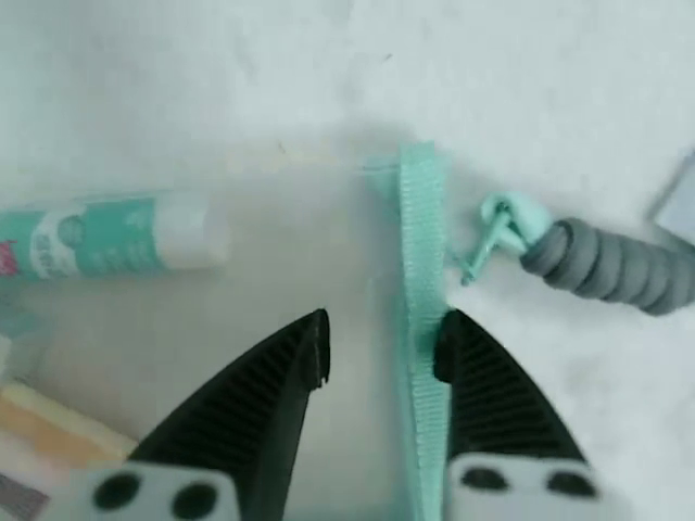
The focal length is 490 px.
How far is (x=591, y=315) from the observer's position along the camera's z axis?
148 millimetres

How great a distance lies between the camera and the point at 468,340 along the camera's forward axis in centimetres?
11.5

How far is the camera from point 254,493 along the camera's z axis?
3.34 inches

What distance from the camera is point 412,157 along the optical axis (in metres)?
0.134

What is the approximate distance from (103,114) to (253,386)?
0.310ft

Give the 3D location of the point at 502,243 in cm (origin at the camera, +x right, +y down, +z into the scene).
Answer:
(4.2, -0.5, 14.2)

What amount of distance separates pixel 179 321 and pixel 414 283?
0.250 ft

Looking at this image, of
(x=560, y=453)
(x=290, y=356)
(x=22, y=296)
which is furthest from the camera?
(x=22, y=296)

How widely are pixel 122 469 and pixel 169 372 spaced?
0.082 metres

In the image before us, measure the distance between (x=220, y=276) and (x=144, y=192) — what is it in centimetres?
3.4

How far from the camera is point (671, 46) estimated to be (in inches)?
5.06

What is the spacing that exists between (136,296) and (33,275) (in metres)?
0.030

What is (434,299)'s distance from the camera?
140 millimetres

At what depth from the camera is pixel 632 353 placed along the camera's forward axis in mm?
150

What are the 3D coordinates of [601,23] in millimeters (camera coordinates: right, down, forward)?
(63, -62, 128)

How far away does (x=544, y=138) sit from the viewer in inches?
5.37

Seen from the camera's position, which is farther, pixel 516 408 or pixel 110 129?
pixel 110 129

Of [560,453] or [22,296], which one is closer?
[560,453]

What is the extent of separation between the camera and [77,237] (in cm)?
14.2

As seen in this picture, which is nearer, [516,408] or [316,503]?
[516,408]

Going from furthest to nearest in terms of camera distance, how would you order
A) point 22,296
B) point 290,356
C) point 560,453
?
point 22,296 → point 290,356 → point 560,453

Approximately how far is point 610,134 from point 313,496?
0.485ft

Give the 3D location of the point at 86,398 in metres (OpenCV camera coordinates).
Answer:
(-0.091, 0.047, 0.166)
